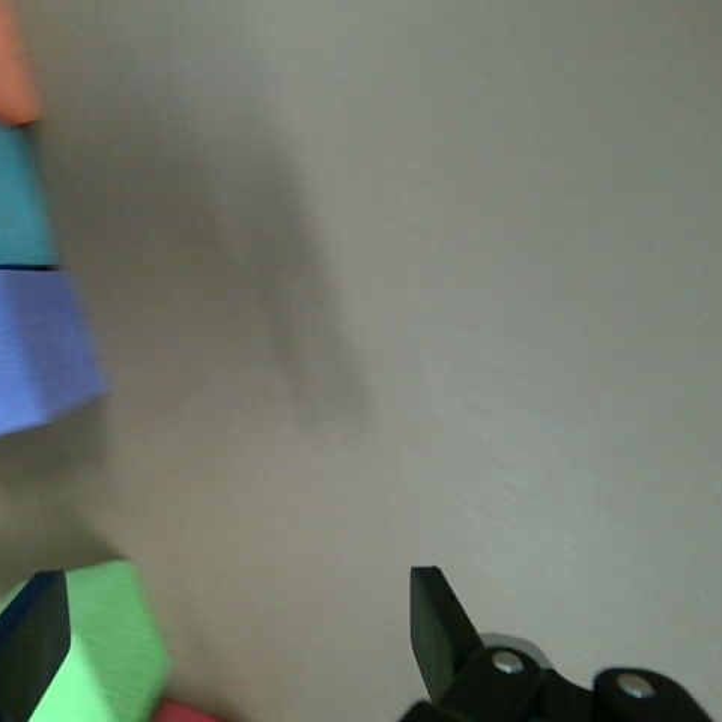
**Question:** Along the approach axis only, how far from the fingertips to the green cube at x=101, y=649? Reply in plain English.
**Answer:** Depth-wise, along the approach, the green cube at x=101, y=649 lies in front of the fingers by 7.8 centimeters.

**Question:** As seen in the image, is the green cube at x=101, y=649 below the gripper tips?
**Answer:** Yes.

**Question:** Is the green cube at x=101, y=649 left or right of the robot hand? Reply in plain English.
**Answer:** From the hand's current position, the green cube at x=101, y=649 is to the left.

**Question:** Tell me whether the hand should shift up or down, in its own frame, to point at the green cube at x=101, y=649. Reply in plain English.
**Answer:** In the end effector's frame, pointing straight at the green cube at x=101, y=649 requires the gripper to move down.

